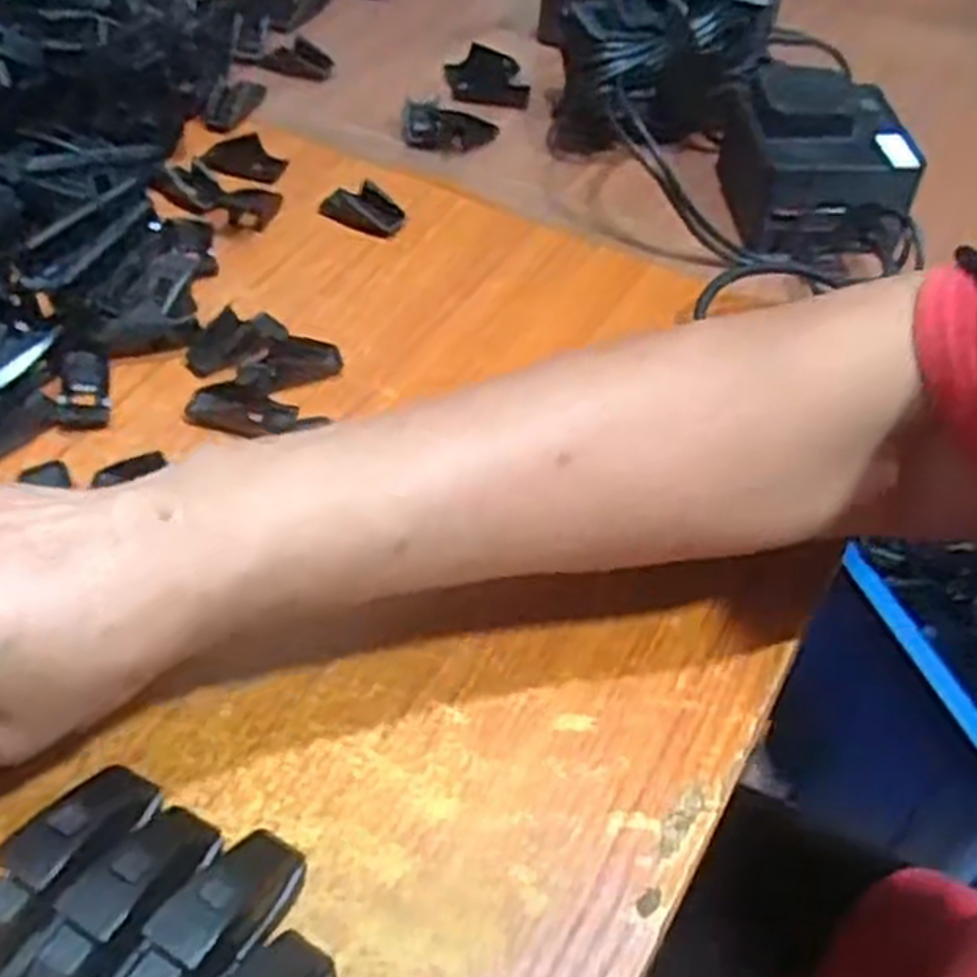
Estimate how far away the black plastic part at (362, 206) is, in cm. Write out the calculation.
Edges: (331, 192), (403, 226)
Actual size ~ 3.7 cm
Size in the image = sqrt((403 - 331)**2 + (226 - 192)**2) = 80 px
Focal length ~ 1080 px
Depth = focal length * actual size / size in the image = 1080 * 3.7 / 80 = 50.0 cm
